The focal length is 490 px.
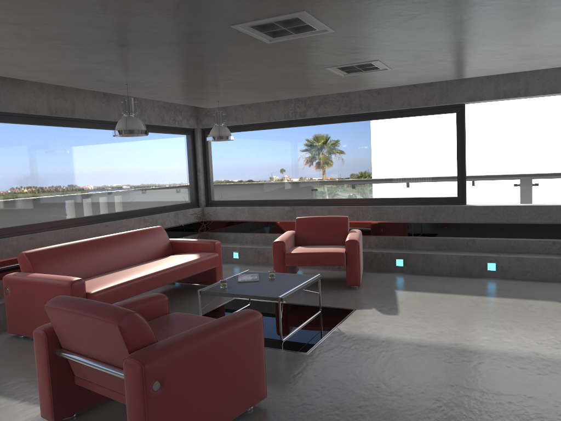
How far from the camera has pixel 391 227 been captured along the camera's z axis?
25.2 ft

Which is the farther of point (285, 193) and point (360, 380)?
point (285, 193)

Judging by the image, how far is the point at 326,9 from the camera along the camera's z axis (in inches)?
122

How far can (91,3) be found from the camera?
2817 mm

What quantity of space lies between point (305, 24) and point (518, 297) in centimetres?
419

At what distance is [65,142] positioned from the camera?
6.67 metres

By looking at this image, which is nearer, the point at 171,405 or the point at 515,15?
the point at 171,405

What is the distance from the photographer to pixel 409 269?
23.7 feet

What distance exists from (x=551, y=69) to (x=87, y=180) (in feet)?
21.6

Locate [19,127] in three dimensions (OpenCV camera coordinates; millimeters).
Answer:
(-3253, -1030, 6067)

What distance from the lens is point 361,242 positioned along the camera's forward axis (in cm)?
678

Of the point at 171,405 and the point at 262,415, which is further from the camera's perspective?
the point at 262,415

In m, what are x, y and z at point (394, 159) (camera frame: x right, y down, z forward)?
(1.82, -0.81, 7.74)

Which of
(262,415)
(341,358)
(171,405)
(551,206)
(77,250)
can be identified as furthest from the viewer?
(551,206)

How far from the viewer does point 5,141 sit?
5899 mm

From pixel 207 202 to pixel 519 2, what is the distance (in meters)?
6.95

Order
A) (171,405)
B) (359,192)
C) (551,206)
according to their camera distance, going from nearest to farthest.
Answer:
(171,405)
(551,206)
(359,192)

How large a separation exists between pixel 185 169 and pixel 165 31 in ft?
18.7

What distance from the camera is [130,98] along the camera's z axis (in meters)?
5.33

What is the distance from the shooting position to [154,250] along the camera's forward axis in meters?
6.75

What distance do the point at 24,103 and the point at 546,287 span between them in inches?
270

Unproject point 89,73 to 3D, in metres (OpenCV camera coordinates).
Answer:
(-1.86, -1.33, 4.72)

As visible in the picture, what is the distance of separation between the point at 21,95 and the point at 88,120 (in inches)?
43.4
